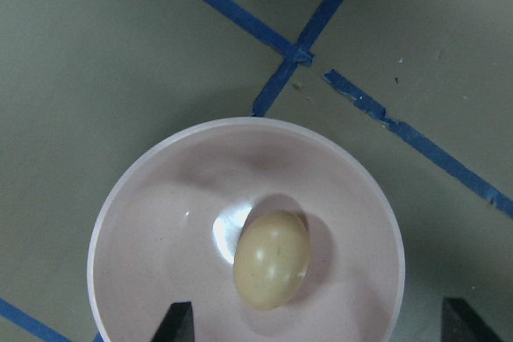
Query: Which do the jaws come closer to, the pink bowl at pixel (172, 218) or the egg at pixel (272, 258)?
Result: The egg
